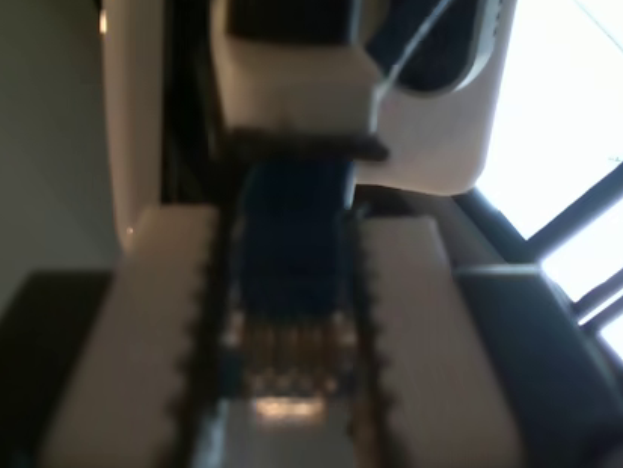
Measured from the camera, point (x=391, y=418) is 0.3 feet away.
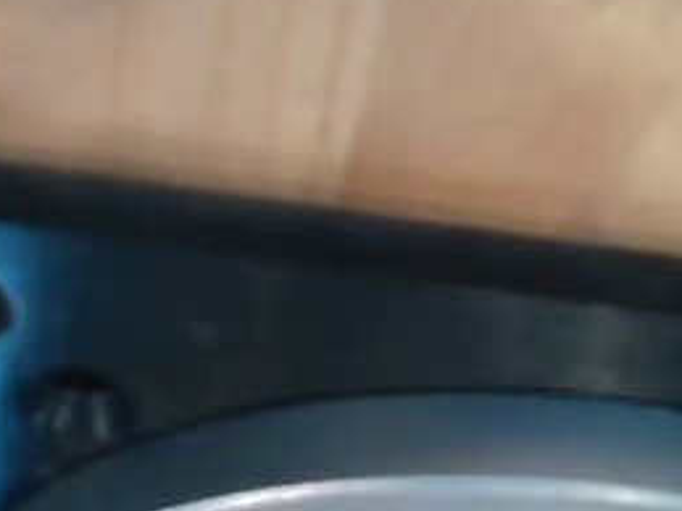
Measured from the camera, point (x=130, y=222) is 0.4 feet away.
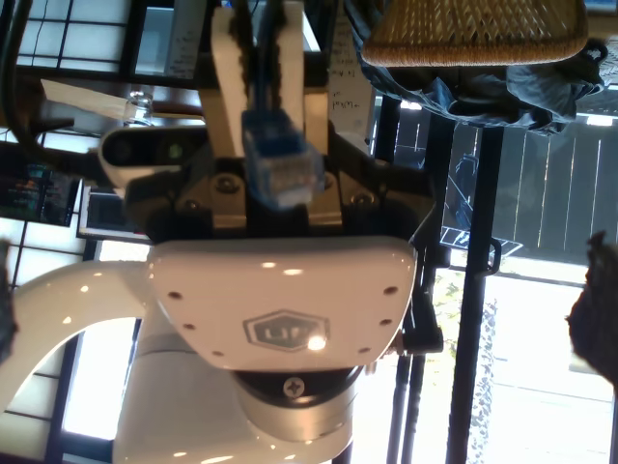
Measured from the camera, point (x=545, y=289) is 10.8 feet away.
